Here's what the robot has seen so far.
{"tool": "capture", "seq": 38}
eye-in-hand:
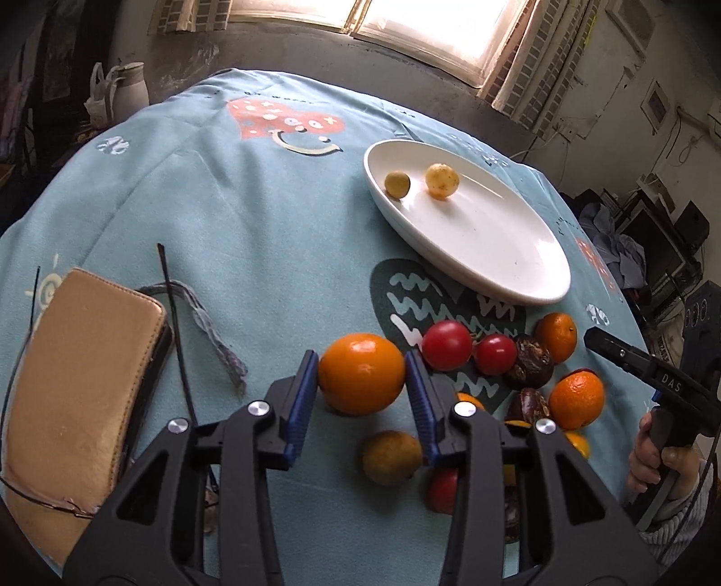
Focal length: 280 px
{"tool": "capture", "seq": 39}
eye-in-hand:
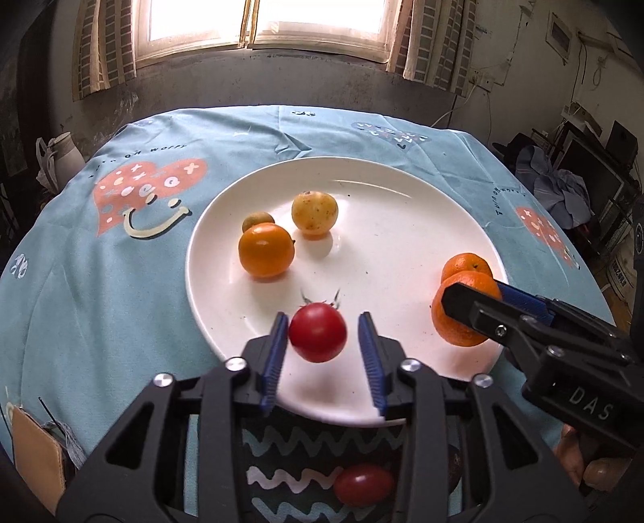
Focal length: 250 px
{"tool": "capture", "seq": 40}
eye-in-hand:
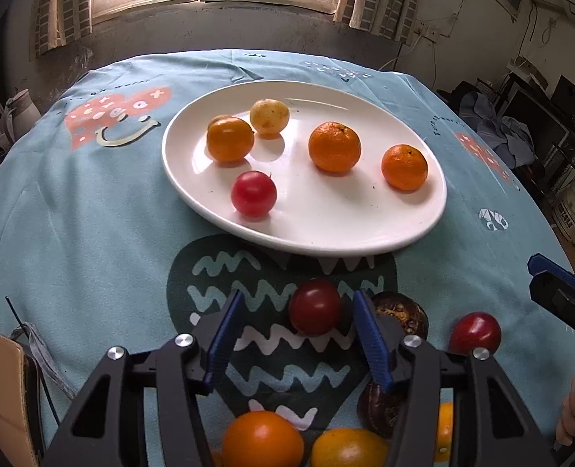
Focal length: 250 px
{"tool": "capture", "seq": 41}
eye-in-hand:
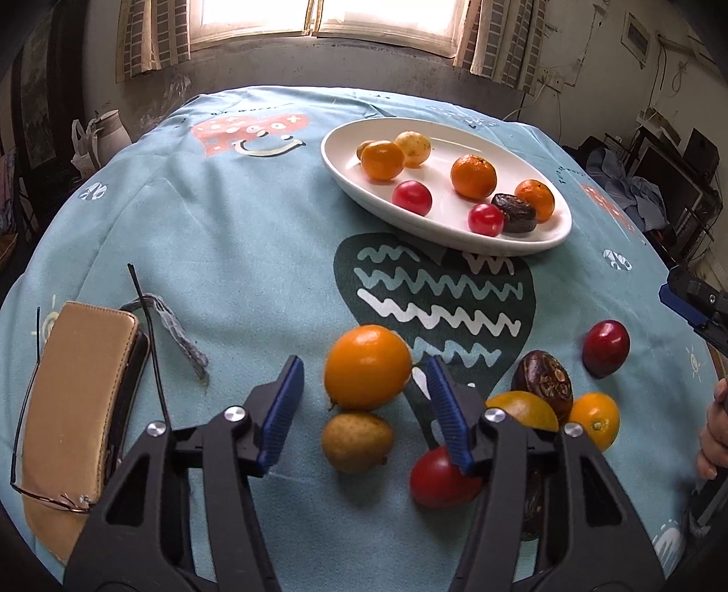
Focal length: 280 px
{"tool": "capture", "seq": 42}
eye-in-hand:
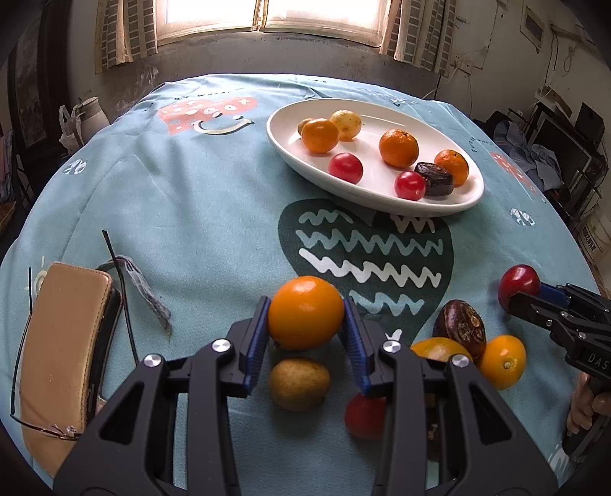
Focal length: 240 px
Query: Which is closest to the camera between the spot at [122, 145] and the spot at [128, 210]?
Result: spot at [128, 210]
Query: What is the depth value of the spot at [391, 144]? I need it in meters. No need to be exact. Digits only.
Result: 0.22
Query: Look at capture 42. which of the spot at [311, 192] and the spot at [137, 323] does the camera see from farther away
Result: spot at [311, 192]
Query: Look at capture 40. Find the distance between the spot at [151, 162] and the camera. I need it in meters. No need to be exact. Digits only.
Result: 0.18
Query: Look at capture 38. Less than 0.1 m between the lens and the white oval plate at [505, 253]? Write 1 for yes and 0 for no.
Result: 0
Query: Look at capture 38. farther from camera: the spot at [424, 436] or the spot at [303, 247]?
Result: spot at [303, 247]
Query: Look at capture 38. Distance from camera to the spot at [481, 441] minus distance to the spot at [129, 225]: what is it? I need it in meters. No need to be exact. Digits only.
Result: -0.08
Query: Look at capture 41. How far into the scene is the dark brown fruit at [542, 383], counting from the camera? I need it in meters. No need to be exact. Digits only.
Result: 0.11
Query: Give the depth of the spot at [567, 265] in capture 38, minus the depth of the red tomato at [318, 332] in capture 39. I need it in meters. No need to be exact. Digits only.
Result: 0.14
